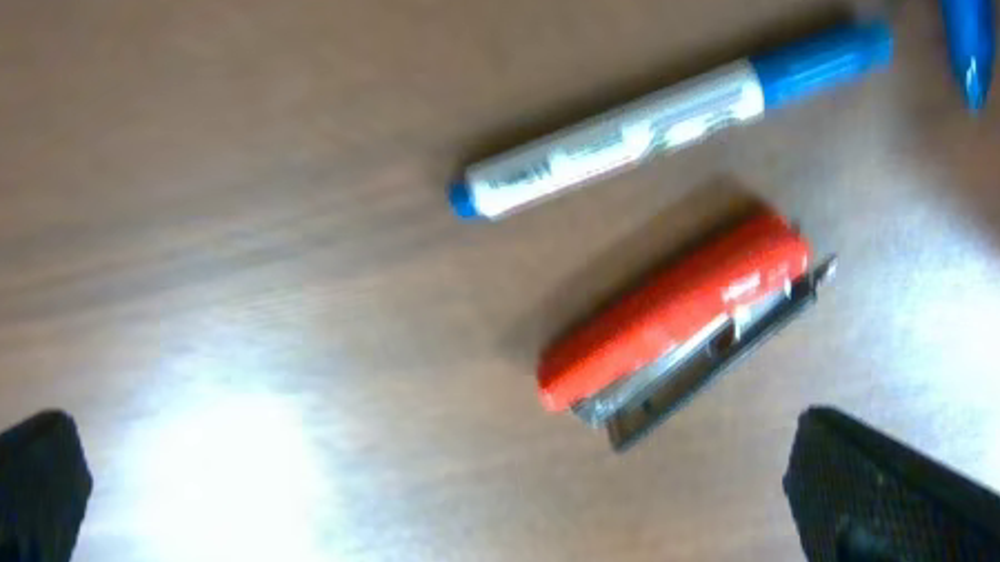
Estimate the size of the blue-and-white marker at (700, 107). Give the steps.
True size ≈ 14.2 cm
Opposite edges: (452, 203), (890, 35)
Size in the image = √((890 - 452)² + (203 - 35)²) = 469 px
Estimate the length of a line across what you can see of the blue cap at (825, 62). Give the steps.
True size ≈ 4.1 cm
Opposite edges: (760, 84), (893, 40)
Size in the image = √((893 - 760)² + (84 - 40)²) = 140 px
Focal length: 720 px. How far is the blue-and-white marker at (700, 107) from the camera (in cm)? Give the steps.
Depth = focal length × true size / size in the image = 720 × 14.2 / 469 = 21.8 cm
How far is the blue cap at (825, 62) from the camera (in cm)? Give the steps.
Depth = focal length × true size / size in the image = 720 × 4.1 / 140 = 21.1 cm
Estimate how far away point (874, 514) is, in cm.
7.8
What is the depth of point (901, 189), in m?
0.24
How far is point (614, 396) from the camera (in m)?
0.26
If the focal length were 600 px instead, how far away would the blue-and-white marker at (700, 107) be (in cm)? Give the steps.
Depth = focal length × true size / size in the image = 600 × 14.2 / 469 = 18.2 cm
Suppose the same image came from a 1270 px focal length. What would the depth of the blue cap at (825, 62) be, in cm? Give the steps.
Depth = focal length × true size / size in the image = 1270 × 4.1 / 140 = 37.2 cm
